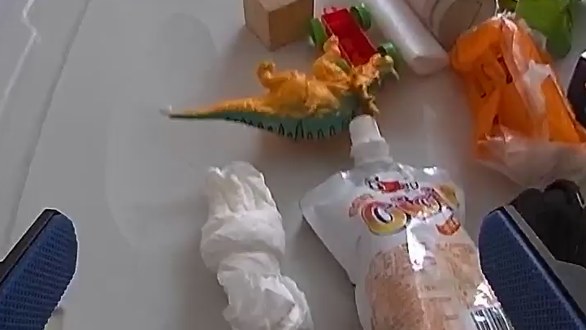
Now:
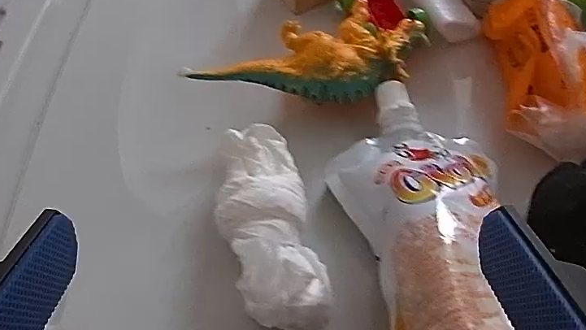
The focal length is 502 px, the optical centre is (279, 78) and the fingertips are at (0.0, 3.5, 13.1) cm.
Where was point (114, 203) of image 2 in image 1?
[105, 238]
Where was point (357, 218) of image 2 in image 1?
[333, 248]
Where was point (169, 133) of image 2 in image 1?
[154, 172]
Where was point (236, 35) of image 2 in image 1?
[214, 74]
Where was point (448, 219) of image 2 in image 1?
[417, 247]
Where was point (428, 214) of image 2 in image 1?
[398, 244]
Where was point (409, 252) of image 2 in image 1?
[381, 280]
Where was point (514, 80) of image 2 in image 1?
[481, 110]
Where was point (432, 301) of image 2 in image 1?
[403, 324]
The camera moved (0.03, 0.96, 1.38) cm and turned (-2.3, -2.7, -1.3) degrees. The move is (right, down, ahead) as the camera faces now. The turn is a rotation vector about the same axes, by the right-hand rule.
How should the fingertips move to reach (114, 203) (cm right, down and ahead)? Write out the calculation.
In image 1: (105, 238)
Lens distortion: too large to triangulate
Depth ≈ 22.2 cm
Right of the camera ≈ -7.8 cm
Down from the camera ≈ 5.9 cm
Offset = (right, down, depth) - fingertips = (-7.8, 5.9, 22.2) - (0.0, 3.5, 13.1) = (-7.8, 2.4, 9.1) cm
Would closing now pinch that exact spot? no
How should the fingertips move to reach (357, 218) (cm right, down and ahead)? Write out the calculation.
In image 1: (333, 248)
Lens distortion: too large to triangulate
Depth ≈ 19.9 cm
Right of the camera ≈ 3.2 cm
Down from the camera ≈ 5.7 cm
Offset = (right, down, depth) - fingertips = (3.2, 5.7, 19.9) - (0.0, 3.5, 13.1) = (3.2, 2.2, 6.8) cm
Would closing now pinch that exact spot? no
